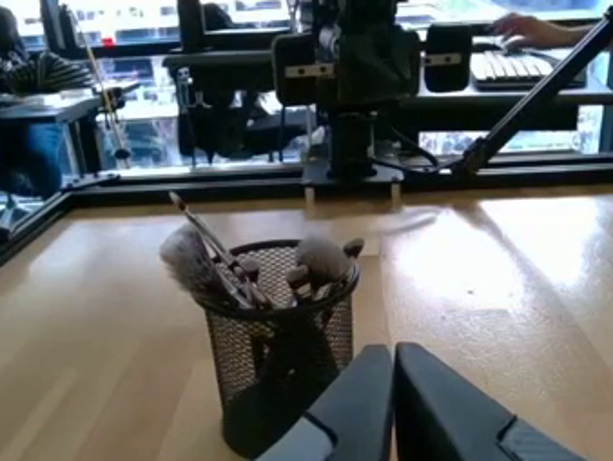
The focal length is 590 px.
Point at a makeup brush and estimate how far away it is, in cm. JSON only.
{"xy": [185, 258], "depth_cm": 27.4}
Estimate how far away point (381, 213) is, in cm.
68.4
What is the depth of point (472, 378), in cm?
38.6
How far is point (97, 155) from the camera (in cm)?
242.1
